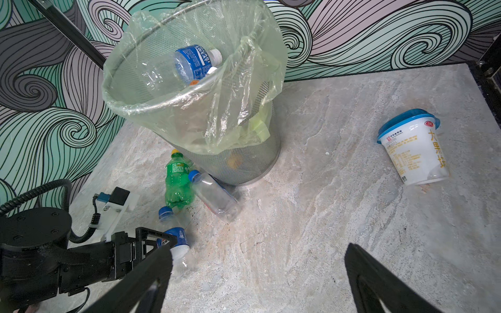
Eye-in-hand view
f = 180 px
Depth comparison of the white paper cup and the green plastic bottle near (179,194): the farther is the green plastic bottle.
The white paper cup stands 9.5 cm high.
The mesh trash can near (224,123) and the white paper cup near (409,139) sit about 32.2 cm from each other.
